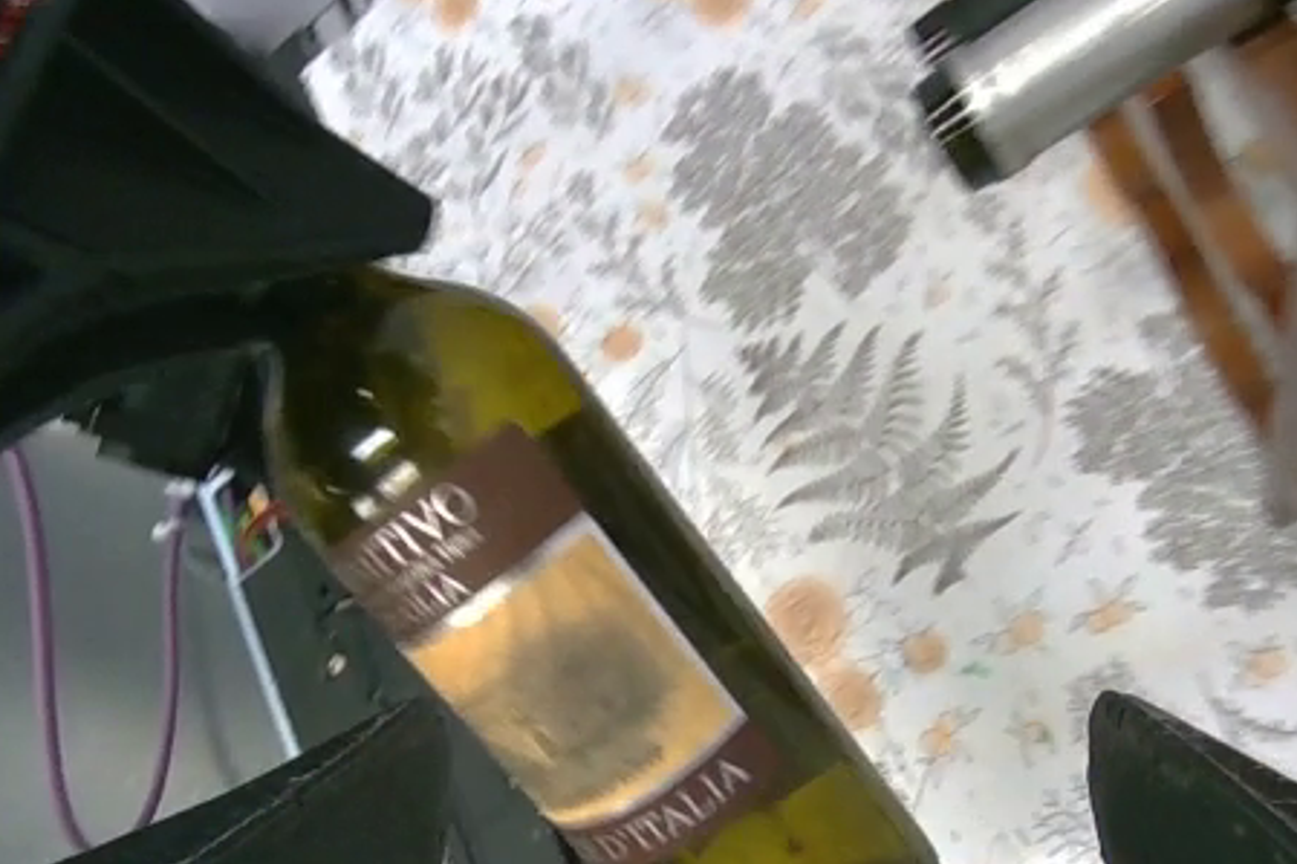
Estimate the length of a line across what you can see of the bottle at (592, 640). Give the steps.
Physical span ≈ 6.7 cm
Endpoints: (474, 729), (710, 553)
Apparent span = √((710 - 474)² + (729 - 553)²) = 294 px
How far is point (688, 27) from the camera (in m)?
0.58
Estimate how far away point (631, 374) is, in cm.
56.5
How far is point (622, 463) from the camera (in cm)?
25.9
